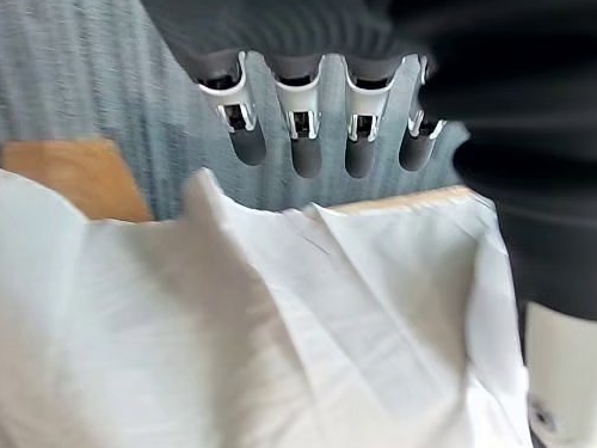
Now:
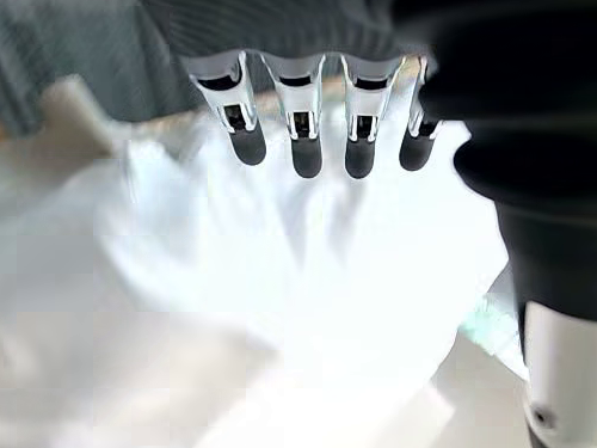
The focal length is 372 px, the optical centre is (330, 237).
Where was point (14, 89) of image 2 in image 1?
[155, 174]
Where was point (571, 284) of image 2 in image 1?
on the gripper
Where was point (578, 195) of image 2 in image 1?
on the gripper
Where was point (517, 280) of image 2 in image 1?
on the gripper
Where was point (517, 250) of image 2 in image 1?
on the gripper
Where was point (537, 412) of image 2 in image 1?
on the gripper
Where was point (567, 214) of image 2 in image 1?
on the gripper
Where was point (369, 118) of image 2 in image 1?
on the gripper
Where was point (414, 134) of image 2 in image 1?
on the gripper
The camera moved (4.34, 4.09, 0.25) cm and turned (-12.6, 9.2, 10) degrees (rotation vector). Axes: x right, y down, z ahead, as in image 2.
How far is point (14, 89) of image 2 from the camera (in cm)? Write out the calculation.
In image 1: (155, 174)
Lens distortion: small
With the camera's turn undone = (155, 174) rotated by (12.6, -9.2, -10) degrees = (44, 117)
Disparity in x = 44 - 14 = 30 px
Pixels from centre = 44 - 330 = -286 px
Depth = (focal length × move right - pixels from centre × move ahead) / disparity = (372 × 4.34 - (-286) × 0.25) / 30 = (1614.48 - (-71.5)) / 30 = 1685.98 / 30 = 56.2 cm
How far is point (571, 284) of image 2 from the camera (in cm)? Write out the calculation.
In image 1: it moves with the camera, so can't triangulate
Depth ≈ 6.0 cm
